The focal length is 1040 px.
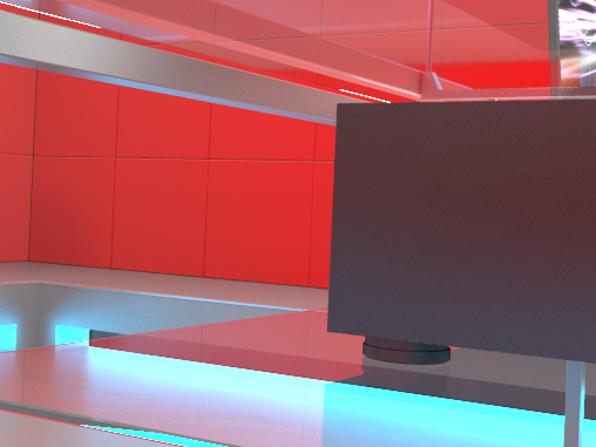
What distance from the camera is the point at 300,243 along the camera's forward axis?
4163 millimetres

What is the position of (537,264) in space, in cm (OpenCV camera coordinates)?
(13, 2, 59)

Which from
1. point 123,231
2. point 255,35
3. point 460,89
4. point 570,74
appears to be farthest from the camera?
point 123,231

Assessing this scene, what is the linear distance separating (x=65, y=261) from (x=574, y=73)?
4135 mm

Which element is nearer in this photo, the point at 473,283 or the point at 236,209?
the point at 473,283

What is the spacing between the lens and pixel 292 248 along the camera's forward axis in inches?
165

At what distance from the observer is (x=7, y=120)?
4.68 m

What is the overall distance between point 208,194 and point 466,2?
12.6ft

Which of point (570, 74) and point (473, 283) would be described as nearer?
point (473, 283)

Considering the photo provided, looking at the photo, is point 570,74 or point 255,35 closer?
point 255,35

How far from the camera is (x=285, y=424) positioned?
448 millimetres

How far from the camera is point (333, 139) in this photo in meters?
4.09

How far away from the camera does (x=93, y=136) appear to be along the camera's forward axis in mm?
4669

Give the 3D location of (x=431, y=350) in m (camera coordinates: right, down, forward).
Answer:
(0.08, 0.08, 0.64)

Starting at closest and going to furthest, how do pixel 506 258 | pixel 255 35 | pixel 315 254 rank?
pixel 506 258, pixel 255 35, pixel 315 254

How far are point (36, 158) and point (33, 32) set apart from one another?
4.38 metres

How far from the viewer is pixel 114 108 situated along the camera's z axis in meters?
4.61

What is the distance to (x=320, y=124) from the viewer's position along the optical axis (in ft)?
13.5

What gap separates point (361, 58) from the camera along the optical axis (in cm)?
78

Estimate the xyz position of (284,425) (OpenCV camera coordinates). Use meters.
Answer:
(-0.01, 0.09, 0.44)

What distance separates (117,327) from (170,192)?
3.29 ft

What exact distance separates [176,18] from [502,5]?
0.64 feet

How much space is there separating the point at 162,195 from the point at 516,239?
13.0ft
